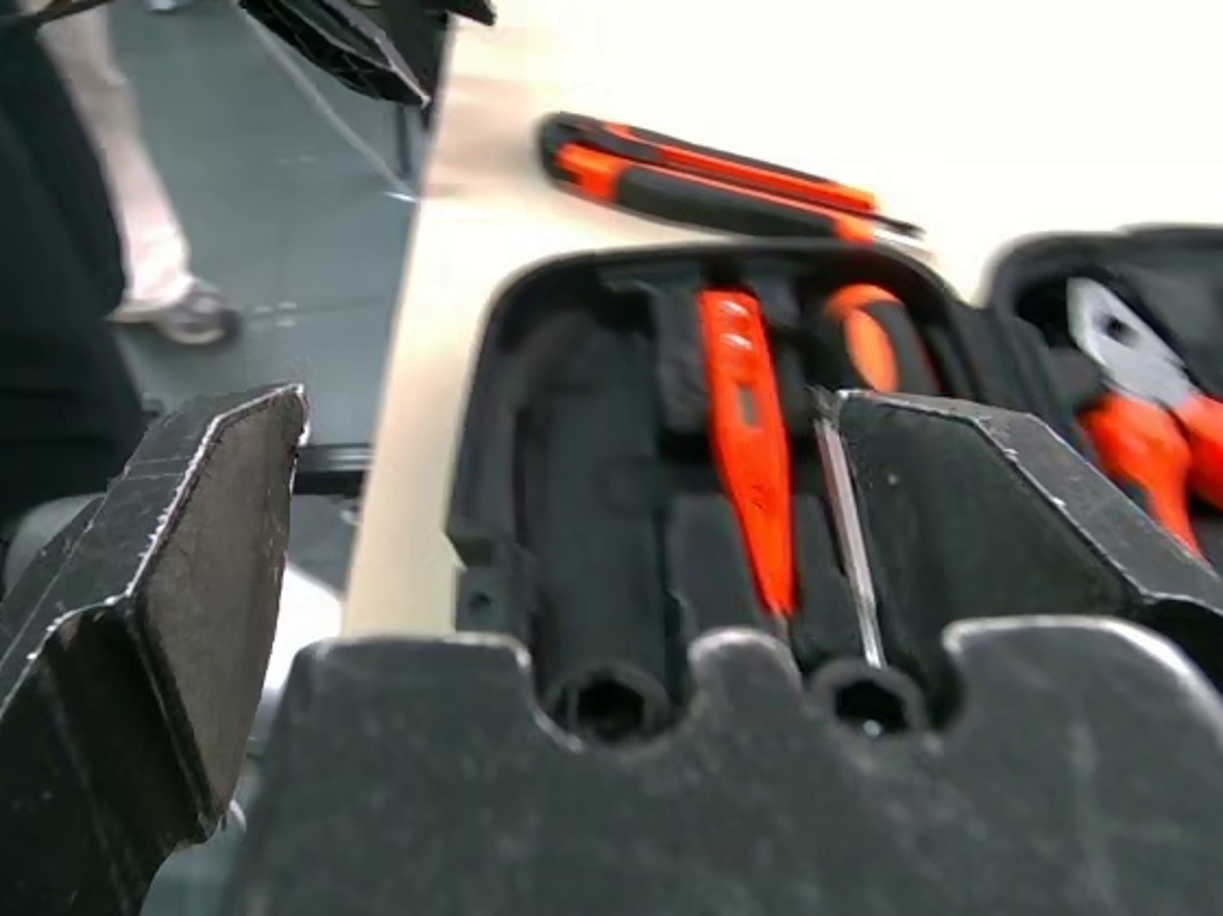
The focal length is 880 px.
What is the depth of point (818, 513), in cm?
22.3
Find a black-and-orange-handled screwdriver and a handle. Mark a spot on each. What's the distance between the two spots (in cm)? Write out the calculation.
Black-and-orange-handled screwdriver: pixel (866, 332), depth: about 25.2 cm
Handle: pixel (1143, 448), depth: about 21.7 cm
Difference across the image: about 6.4 cm
Depth difference = 25.2 - 21.7 = 3.5 cm
Total distance = sqrt(difference across the image^2 + depth difference^2) = sqrt(6.4^2 + 3.5^2) = 7.3 cm
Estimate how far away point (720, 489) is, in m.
0.239
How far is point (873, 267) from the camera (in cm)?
27.0
